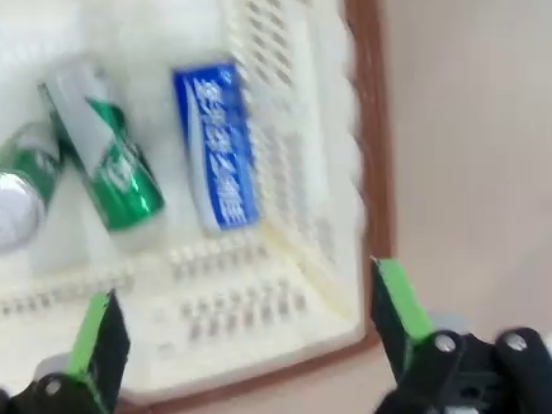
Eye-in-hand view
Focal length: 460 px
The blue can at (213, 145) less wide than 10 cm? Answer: yes
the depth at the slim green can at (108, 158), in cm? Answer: about 31.8 cm
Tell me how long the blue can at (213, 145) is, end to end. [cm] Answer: about 12.6 cm
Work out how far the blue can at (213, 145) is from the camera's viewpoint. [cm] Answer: about 33.5 cm
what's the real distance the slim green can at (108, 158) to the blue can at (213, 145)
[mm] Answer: about 77 mm
